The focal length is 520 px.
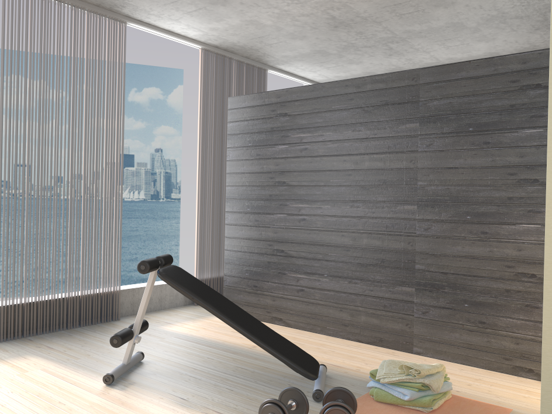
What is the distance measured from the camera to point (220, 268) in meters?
5.77

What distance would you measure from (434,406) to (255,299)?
7.67ft

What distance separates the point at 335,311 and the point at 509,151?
1.84 m

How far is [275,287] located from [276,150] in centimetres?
125

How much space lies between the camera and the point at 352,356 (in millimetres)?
3791

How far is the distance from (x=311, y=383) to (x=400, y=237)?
1362 millimetres

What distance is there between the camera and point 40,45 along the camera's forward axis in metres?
4.10

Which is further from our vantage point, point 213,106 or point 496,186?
point 213,106

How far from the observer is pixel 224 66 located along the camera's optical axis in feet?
18.8

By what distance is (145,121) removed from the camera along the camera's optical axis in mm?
33332

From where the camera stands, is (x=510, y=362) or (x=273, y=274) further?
(x=273, y=274)

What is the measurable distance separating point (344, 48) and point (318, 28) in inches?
27.3

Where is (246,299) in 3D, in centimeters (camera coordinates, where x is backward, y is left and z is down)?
(-495, 28, 88)

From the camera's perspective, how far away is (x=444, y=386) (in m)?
2.93

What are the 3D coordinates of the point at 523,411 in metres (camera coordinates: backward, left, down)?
(-2.86, -1.35, 1.12)

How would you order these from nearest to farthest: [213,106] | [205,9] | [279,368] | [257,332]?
[257,332]
[279,368]
[205,9]
[213,106]

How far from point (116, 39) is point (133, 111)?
29779 mm

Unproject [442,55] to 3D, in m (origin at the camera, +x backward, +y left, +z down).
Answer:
(-5.72, -1.83, -1.66)

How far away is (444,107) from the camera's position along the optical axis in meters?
3.77

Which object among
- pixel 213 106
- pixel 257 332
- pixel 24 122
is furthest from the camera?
pixel 213 106

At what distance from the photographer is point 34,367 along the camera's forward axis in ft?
11.0

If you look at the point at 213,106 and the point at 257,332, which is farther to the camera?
the point at 213,106

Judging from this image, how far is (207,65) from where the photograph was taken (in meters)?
5.52
